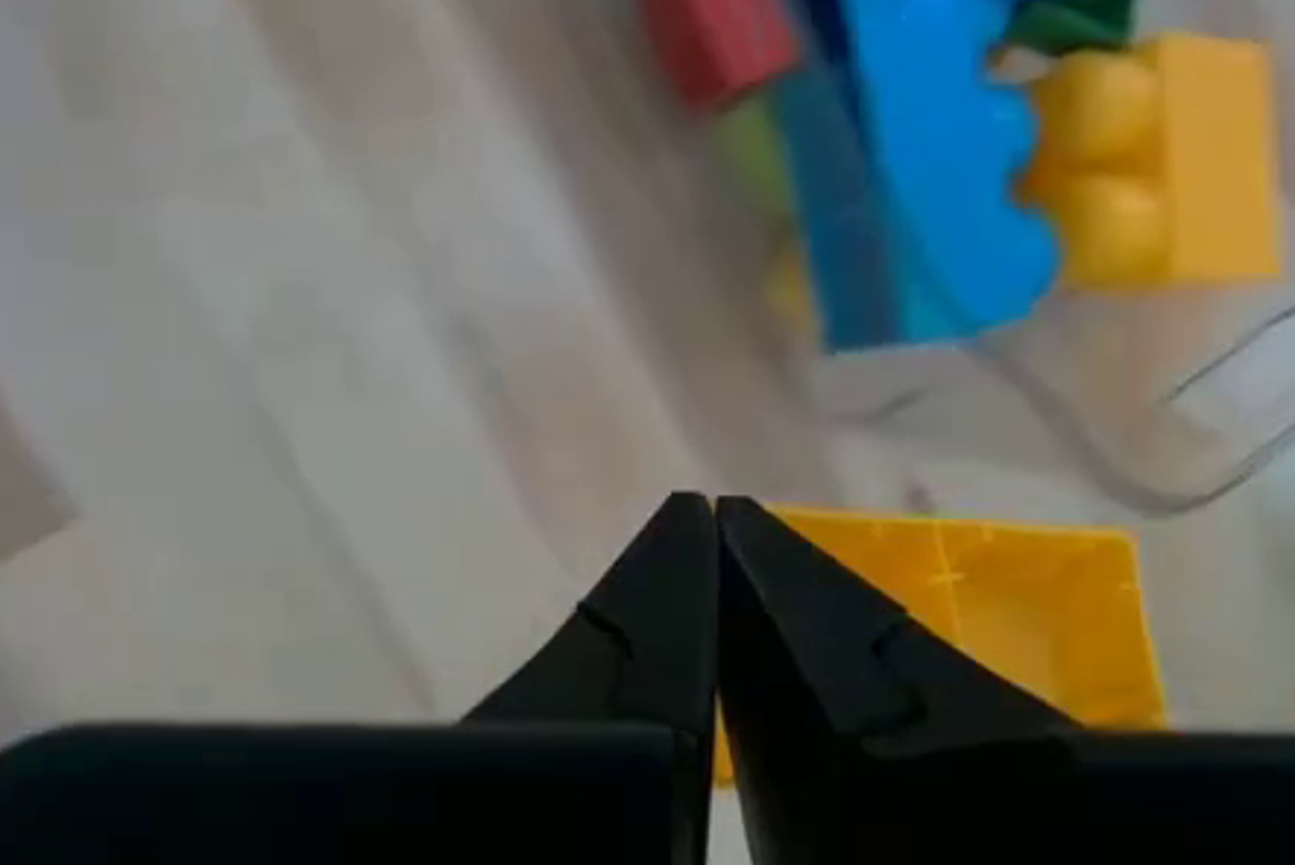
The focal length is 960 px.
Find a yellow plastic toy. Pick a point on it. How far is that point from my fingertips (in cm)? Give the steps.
Where the fingertips would meet: at (714, 532), depth ≈ 10.9 cm
Yellow plastic toy: at (1147, 177), depth ≈ 24.3 cm
Ahead = object depth - fingertip depth = 24.3 - 10.9 = 13.4 cm
Right of the fingertips ≈ 12.4 cm
Down from the fingertips ≈ -6.8 cm
Straight-line distance = sqrt(ahead^2 + right^2 + down^2) = sqrt(13.4^2 + 12.4^2 + (-6.8)^2) = 19.5 cm
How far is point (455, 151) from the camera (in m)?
0.244
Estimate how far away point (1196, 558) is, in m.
0.327
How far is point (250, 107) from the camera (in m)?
0.227
